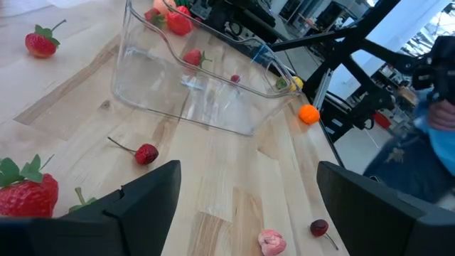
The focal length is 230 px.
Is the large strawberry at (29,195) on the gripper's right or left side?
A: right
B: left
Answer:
B
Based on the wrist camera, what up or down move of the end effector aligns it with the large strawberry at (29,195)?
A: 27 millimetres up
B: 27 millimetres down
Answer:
B
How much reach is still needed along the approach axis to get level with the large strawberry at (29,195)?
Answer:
16 millimetres
